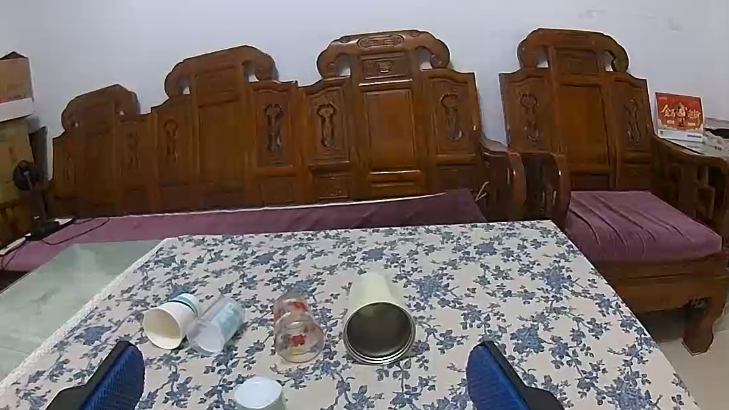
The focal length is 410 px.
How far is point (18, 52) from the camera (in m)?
1.873
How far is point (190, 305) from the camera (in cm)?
62.2
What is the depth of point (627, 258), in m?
0.840
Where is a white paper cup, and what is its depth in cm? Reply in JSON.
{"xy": [168, 324], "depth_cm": 58.2}
